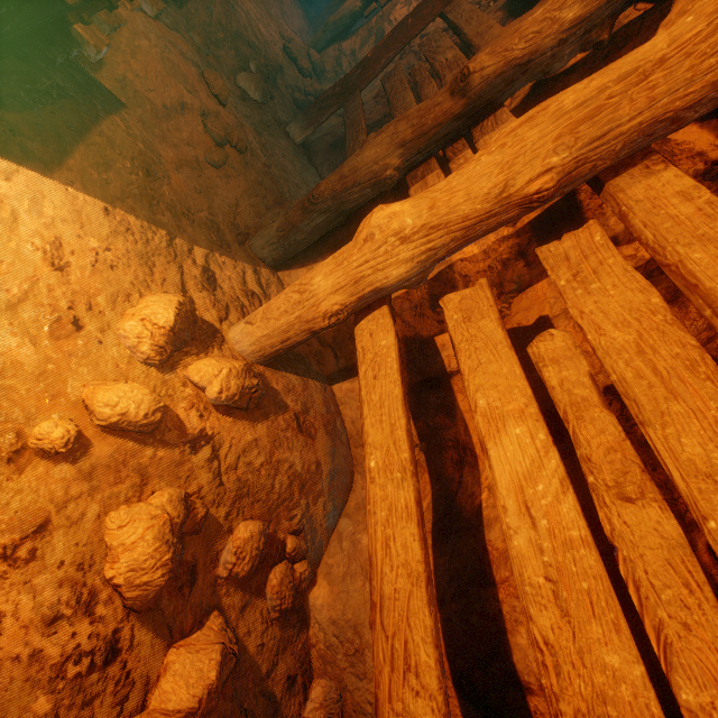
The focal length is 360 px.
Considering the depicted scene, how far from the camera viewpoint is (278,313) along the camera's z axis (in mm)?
2203

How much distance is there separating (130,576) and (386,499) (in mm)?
1001

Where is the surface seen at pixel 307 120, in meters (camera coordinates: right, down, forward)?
(-0.66, -3.07, 4.62)

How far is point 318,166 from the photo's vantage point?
16.7 ft

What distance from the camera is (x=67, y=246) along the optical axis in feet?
5.73

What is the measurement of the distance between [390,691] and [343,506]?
142 centimetres

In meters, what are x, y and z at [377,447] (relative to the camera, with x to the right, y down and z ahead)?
(0.08, 0.40, 1.62)

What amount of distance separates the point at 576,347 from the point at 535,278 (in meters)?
1.01

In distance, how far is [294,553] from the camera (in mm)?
2055

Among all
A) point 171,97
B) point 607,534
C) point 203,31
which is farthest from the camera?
point 203,31

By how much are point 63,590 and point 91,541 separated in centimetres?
16

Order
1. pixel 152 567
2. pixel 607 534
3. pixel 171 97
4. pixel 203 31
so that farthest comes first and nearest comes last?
pixel 203 31 → pixel 171 97 → pixel 152 567 → pixel 607 534

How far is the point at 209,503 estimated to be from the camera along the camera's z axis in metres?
1.84

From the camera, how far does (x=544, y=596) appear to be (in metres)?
1.02

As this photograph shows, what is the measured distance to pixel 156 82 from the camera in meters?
2.74

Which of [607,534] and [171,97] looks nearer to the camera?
[607,534]

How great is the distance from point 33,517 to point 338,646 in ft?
5.28

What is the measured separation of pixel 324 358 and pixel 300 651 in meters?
1.88

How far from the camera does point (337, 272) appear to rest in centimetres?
198

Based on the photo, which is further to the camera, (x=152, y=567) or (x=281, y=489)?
(x=281, y=489)

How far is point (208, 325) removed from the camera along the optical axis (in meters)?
2.29

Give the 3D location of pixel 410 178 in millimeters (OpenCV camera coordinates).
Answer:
(364, -1283, 2559)

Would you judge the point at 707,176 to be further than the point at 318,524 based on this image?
No
